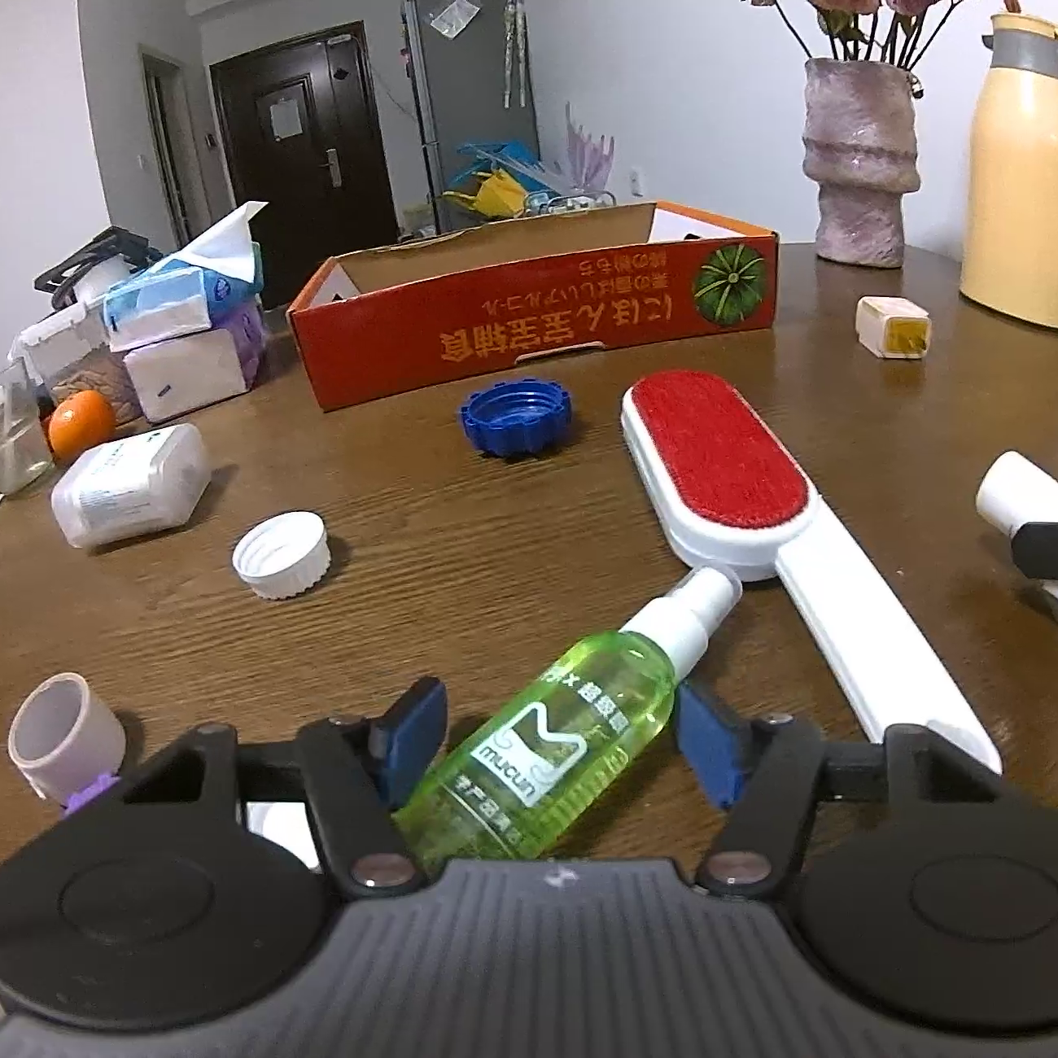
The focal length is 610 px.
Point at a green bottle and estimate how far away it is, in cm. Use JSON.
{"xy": [505, 795], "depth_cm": 11.7}
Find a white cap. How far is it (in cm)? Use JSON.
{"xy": [283, 556], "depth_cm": 22.5}
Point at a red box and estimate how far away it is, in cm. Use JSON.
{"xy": [487, 299], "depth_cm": 35.2}
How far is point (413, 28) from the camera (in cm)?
204.1
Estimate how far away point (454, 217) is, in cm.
269.6
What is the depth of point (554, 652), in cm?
19.2
